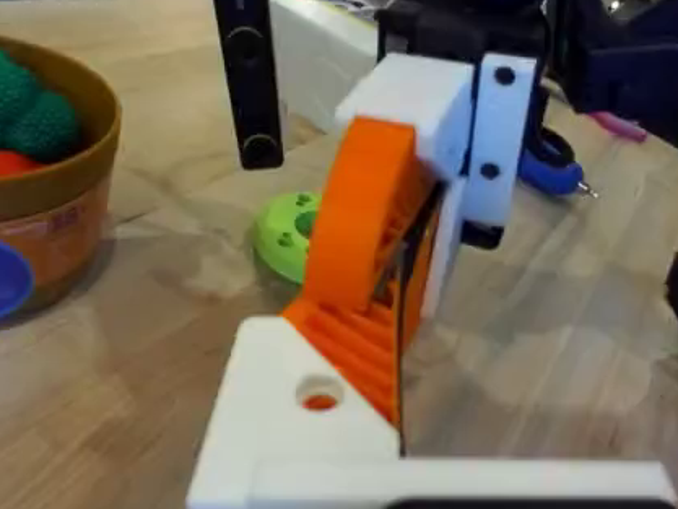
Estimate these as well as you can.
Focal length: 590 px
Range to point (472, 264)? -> Around 475 mm.
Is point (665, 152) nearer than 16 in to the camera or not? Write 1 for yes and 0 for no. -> 0
